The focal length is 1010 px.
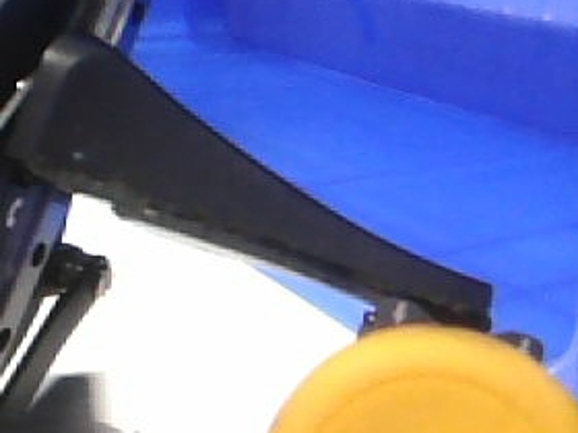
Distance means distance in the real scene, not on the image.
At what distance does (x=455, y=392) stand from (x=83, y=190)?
0.265 ft

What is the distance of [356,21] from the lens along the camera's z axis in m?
0.500

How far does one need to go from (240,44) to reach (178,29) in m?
0.038

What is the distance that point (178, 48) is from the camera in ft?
1.875

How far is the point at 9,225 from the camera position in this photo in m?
0.182

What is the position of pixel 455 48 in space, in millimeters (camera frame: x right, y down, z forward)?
(74, -75, 444)

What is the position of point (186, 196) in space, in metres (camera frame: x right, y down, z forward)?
(-0.016, -0.003, 0.158)

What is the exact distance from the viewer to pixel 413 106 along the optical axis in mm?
447

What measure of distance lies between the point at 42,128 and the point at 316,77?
0.347 meters

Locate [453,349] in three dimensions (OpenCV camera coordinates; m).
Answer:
(0.016, 0.013, 0.099)

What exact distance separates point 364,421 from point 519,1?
13.48 inches

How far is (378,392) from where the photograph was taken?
0.321 feet

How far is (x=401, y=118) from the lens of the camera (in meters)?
0.424

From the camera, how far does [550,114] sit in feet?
1.311

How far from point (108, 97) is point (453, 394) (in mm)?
82

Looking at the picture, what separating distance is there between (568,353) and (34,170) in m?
0.102

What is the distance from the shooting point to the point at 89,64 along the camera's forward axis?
15.7cm

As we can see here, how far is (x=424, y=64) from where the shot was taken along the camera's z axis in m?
0.461
